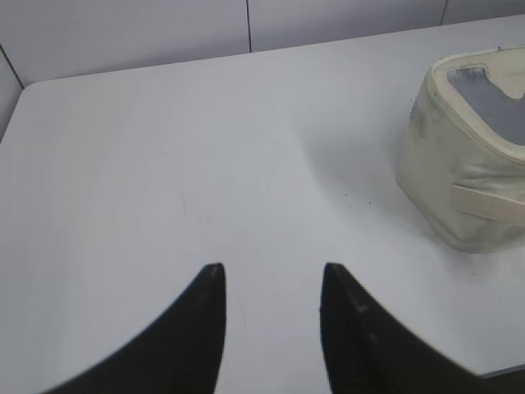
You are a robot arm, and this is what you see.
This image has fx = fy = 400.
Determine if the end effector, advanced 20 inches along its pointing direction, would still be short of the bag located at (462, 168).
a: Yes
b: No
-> b
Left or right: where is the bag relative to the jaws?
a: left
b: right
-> b
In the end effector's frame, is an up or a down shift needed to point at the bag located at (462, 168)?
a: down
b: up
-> a
